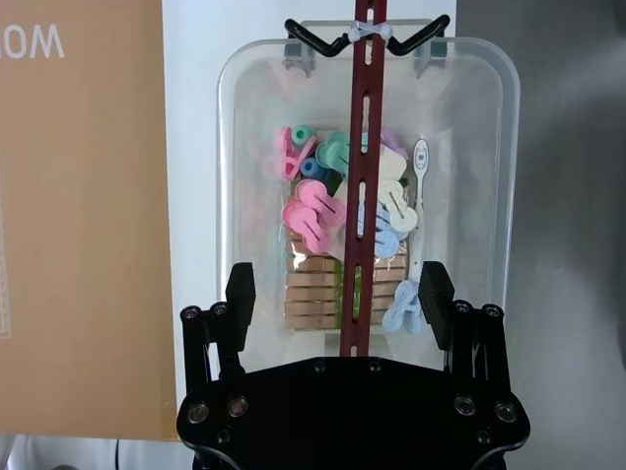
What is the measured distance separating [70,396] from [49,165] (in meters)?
0.298

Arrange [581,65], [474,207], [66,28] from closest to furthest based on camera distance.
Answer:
[474,207] < [66,28] < [581,65]

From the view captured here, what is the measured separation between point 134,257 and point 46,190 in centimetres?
13.6

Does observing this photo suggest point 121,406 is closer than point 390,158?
No

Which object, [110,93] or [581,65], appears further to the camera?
[581,65]

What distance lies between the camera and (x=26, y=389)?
1.644 feet

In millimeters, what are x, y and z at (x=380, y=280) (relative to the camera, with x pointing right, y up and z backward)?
(69, -47, -401)

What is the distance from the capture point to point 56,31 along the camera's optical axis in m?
0.447

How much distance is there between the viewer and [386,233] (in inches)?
14.45

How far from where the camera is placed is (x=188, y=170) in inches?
16.90

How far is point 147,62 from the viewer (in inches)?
17.40

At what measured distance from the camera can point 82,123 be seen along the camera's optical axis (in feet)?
1.497

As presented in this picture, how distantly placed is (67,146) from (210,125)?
191mm

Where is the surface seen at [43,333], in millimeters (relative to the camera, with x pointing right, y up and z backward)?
(-346, -127, -490)

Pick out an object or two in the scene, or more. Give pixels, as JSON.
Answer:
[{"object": "basket", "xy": [499, 175]}]

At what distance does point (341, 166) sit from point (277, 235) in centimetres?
9.4

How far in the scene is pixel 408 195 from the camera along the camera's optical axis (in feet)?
1.305

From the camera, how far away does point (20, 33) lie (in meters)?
0.450
